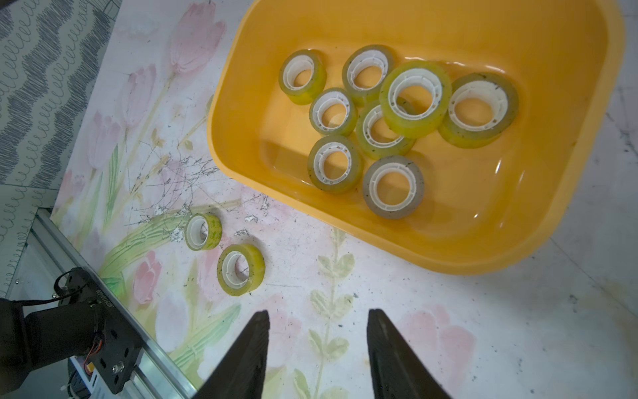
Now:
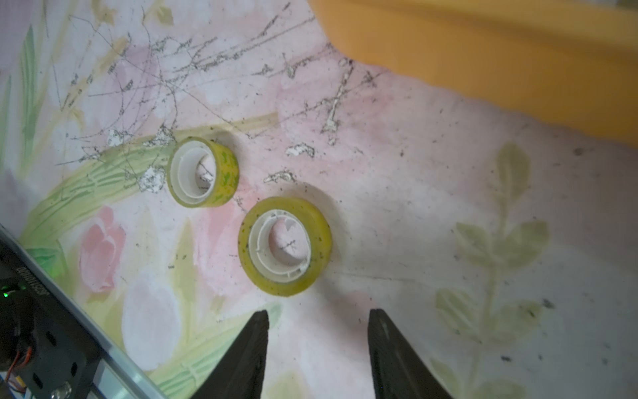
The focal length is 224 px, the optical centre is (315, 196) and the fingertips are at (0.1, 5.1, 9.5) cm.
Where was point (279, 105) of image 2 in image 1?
[242, 195]
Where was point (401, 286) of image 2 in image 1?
[295, 290]
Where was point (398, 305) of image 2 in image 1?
[294, 300]
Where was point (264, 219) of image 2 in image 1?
[230, 256]
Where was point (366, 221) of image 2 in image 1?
[280, 256]
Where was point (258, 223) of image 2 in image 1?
[227, 258]
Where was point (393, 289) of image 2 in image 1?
[292, 292]
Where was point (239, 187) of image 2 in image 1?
[222, 238]
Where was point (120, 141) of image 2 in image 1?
[161, 212]
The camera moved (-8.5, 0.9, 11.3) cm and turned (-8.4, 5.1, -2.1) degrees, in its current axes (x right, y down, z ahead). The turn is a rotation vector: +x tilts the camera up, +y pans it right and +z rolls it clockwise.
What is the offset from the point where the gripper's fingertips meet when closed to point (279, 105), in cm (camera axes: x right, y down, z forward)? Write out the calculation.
Match in image 1: (242, 195)
Lens distortion: small
Corrected for the turn = (242, 195) rotated by (8.4, -5.1, 2.1) degrees = (219, 158)
Shift in x = 219 - 279 = -60 px
Pixels from centre = 219 - 315 = -96 px
Depth = (focal length × move right - pixels from centre × move ahead) / shift = (224 × (-8.5) - (-96) × 11.3) / (-60) = (-1904 - (-1084.8)) / (-60) = -819.2 / (-60) = 13.7 cm
Right of the camera ≈ -2.2 cm
Down from the camera ≈ -5.1 cm
From the fingertips = (right, down, depth) - fingertips = (-2.2, -5.1, 13.7) - (0.1, 5.1, 9.5) = (-2.3, -10.2, 4.2) cm
Between the fingers? no
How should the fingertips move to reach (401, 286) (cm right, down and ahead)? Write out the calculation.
Match in image 1: (295, 290)
Lens distortion: small
Corrected for the turn = (295, 290) rotated by (8.4, -5.1, 2.1) degrees = (273, 253)
Shift in x = 273 - 401 = -128 px
Pixels from centre = 273 - 315 = -42 px
Depth = (focal length × move right - pixels from centre × move ahead) / shift = (224 × (-8.5) - (-42) × 11.3) / (-128) = (-1904 - (-474.6)) / (-128) = -1429.4 / (-128) = 11.2 cm
Right of the camera ≈ 4.3 cm
Down from the camera ≈ 4.2 cm
From the fingertips = (right, down, depth) - fingertips = (4.3, 4.2, 11.2) - (0.1, 5.1, 9.5) = (4.2, -0.9, 1.7) cm
Between the fingers? no
